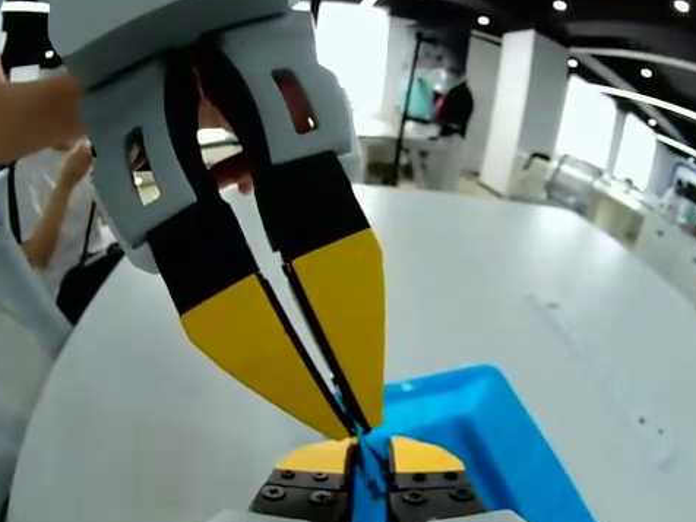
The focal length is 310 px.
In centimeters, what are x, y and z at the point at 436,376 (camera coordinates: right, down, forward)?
(5.7, 7.5, 18.3)

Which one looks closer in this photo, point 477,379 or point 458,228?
point 477,379

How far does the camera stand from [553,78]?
244.2cm

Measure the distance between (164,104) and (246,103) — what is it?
2.4 cm

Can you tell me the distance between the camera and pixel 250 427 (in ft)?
0.664

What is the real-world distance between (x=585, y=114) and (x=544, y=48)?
1147 mm

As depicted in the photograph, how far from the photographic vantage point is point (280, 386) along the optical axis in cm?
7.9

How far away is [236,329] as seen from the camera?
0.248ft

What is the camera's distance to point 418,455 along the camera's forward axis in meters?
0.086

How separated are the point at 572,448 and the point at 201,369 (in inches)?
13.59

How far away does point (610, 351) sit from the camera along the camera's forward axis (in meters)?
0.281

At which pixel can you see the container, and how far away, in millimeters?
(513, 455), 156 millimeters

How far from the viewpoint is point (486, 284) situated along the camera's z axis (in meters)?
0.401

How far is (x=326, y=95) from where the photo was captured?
0.078m

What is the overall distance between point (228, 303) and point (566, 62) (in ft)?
13.645

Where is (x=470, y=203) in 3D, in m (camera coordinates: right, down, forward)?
(0.309, -0.150, 0.733)

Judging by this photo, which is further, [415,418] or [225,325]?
[415,418]

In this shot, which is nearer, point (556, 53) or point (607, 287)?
point (607, 287)
